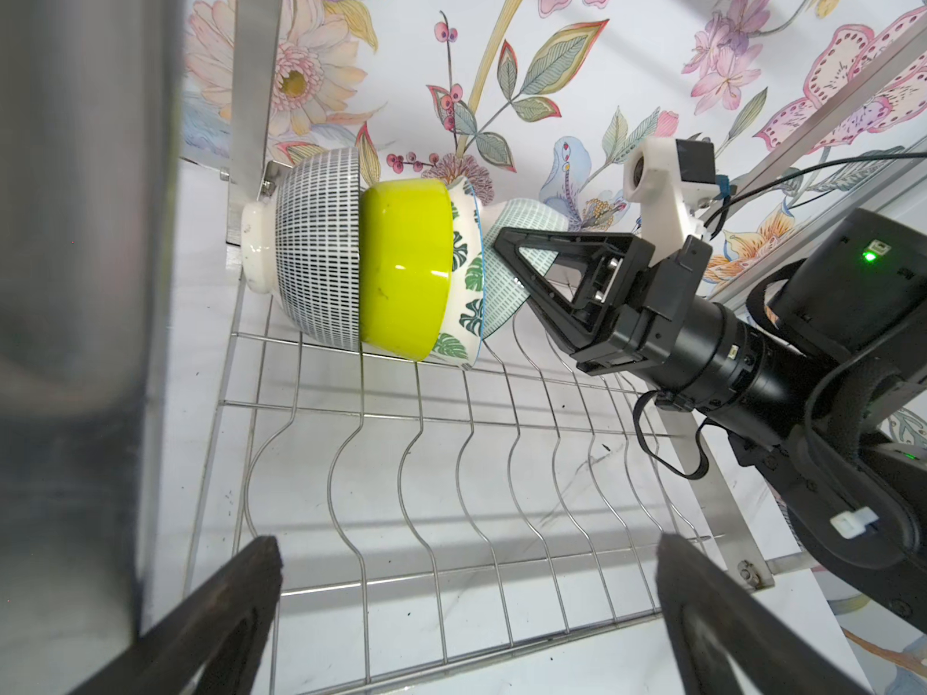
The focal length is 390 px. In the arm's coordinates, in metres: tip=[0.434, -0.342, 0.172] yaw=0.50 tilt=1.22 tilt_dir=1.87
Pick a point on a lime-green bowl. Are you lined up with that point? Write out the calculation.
Lime-green bowl: at (403, 208)
Where the gripper would land if lowered straight down: (320, 635)
Offset right in the image ~ -0.022 m, after correcting for the viewing angle (in raw pixels, the point is right of the landing spot)
Offset up in the image ~ 0.168 m
Image right, in the arm's axes = (cos(yaw), sin(yaw)) = (cos(0.50), sin(0.50)) = (0.878, 0.479)
Image up, in the arm's axes = (-sin(yaw), cos(yaw)) = (-0.479, 0.878)
Move = offset right * image right + offset up * image up = -0.022 * (0.878, 0.479) + 0.168 * (-0.479, 0.878) = (-0.100, 0.137) m
Goal = tip + move = (0.434, -0.342) + (-0.100, 0.137) = (0.334, -0.205) m
Length of the move = sqrt((-0.100)**2 + 0.137**2) = 0.170 m
Lined up (within 0.02 m)? 0.170 >= 0.02, so no
